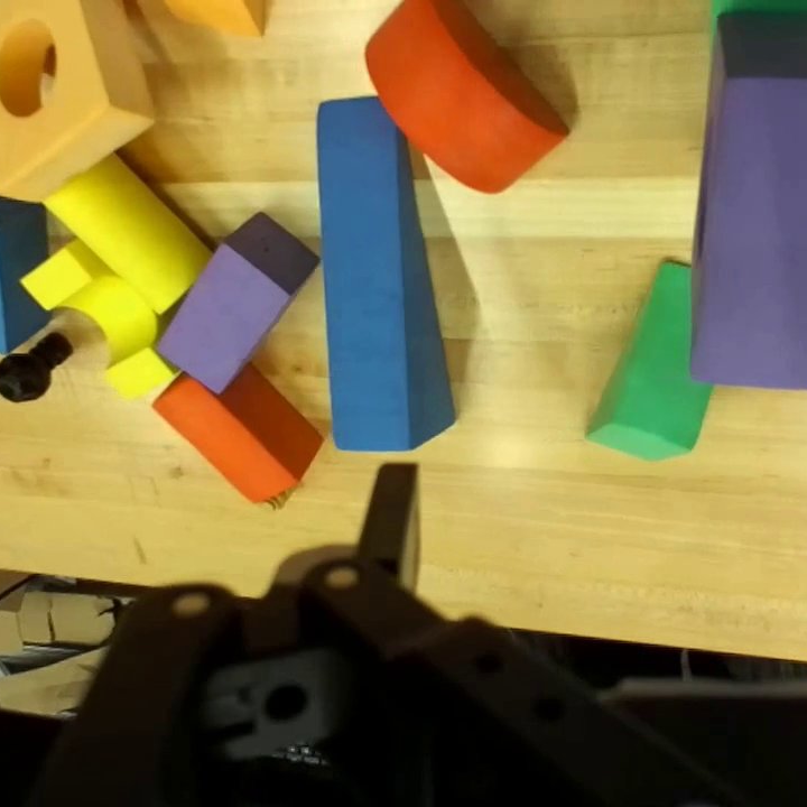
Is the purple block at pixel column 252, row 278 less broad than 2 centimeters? No.
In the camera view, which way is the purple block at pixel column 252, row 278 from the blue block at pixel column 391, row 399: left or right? left
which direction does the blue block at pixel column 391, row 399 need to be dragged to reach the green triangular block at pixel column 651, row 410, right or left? right
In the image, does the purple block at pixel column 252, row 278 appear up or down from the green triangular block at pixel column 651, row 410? up
